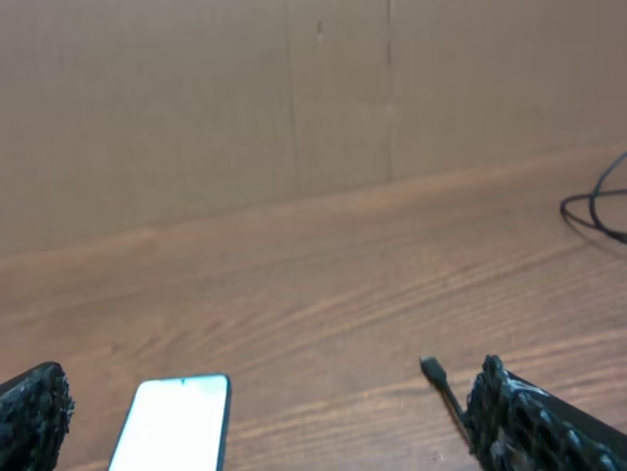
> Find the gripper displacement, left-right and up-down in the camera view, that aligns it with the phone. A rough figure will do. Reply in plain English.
Roughly 7 cm to the left and 18 cm down.
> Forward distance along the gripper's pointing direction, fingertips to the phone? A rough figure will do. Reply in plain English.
Roughly 13 cm ahead of the tips.
